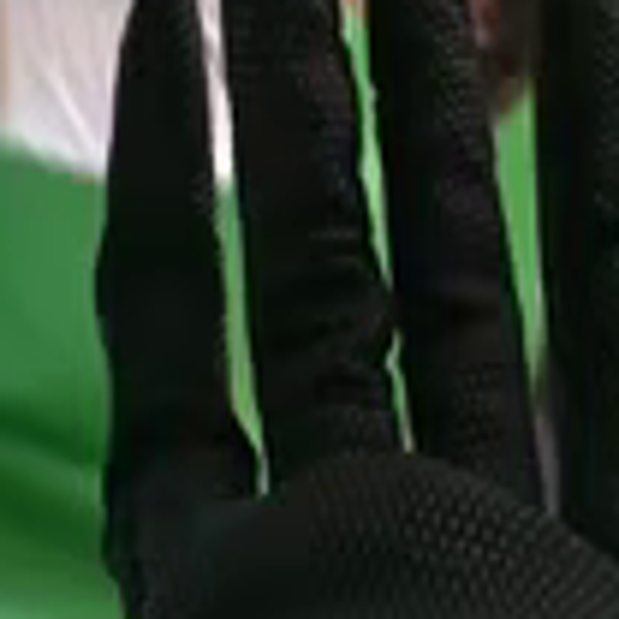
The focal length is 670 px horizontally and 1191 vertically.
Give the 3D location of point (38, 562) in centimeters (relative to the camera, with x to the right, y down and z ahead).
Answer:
(-46.7, 24.4, 130.0)

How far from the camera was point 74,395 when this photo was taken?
4.355 feet

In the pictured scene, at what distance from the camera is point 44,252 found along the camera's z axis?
1.302 meters

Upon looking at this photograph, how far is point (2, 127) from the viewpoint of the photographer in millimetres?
650

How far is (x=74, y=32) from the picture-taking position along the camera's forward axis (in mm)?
659

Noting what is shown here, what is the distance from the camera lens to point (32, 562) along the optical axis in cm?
129.9

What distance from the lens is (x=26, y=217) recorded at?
1294 millimetres

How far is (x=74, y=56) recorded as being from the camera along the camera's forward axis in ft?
2.165

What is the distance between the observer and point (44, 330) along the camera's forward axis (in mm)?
1313

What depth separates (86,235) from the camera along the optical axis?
1304 millimetres
